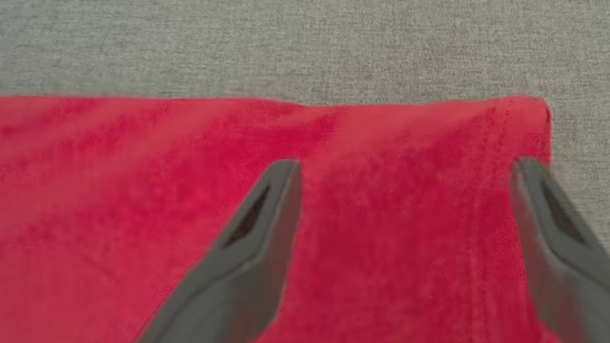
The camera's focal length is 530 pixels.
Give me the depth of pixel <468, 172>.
17.1 cm from the camera.
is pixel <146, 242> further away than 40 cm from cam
No.
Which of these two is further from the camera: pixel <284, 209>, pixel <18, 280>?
I think pixel <18, 280>.
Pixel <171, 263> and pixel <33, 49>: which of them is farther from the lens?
That's pixel <33, 49>.
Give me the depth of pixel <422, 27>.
About 19.9 cm from the camera.
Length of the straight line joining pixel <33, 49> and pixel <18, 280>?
Close to 9.1 cm.
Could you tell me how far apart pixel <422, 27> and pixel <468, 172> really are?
About 6.4 cm.
